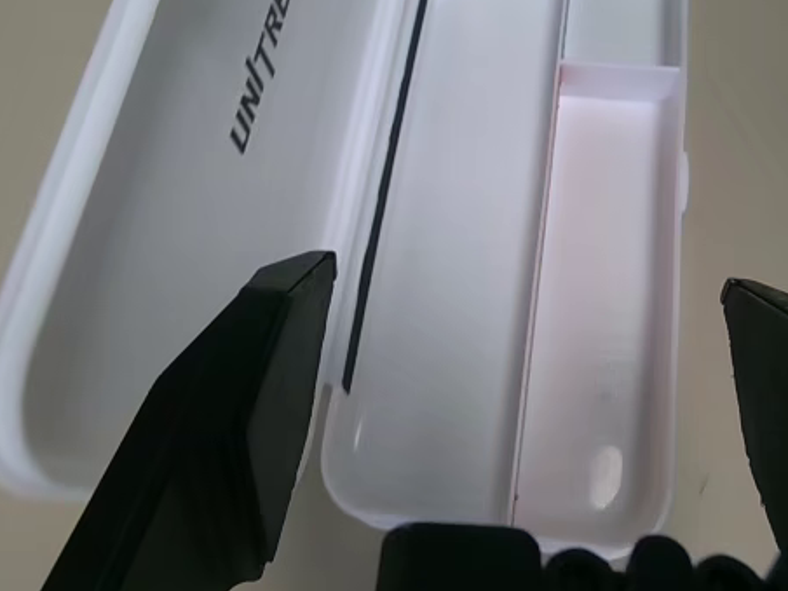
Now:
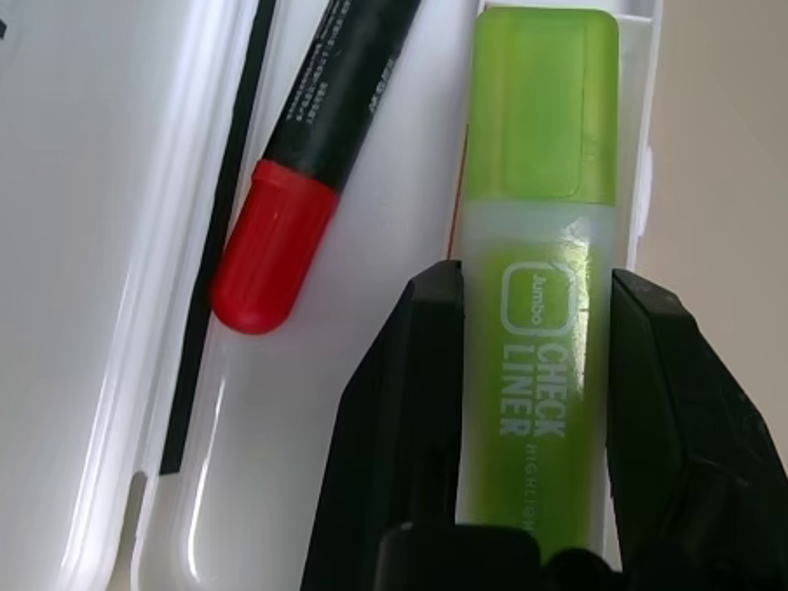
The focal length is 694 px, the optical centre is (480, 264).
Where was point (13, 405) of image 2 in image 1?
hidden
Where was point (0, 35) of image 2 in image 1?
[272, 75]
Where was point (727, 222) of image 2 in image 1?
[748, 202]
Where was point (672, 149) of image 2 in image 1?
[701, 155]
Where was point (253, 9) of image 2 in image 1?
[399, 77]
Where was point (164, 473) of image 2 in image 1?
[343, 387]
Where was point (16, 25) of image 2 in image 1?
[280, 69]
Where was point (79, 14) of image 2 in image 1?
[306, 69]
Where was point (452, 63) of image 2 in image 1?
[537, 106]
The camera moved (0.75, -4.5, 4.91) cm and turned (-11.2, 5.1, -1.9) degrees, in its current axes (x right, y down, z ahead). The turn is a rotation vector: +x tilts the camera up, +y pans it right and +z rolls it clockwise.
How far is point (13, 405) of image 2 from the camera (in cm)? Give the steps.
In image 1: hidden, so can't triangulate
Estimated depth ≈ 10.6 cm
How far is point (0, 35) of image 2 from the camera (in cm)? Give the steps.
In image 1: (272, 75)
Lens distortion: small
With the camera's turn undone = (272, 75) rotated by (11.2, -5.1, 1.9) degrees = (192, -99)
Parallax in x = 192 - 0 = 192 px
Pixels from centre = 192 - 480 = -288 px
Depth = (focal length · move right - pixels from centre · move ahead) / parallax = (694 · 0.75 - (-288) · 4.91) / 192 = (520.5 - (-1414.08)) / 192 = 1934.58 / 192 = 10.1 cm
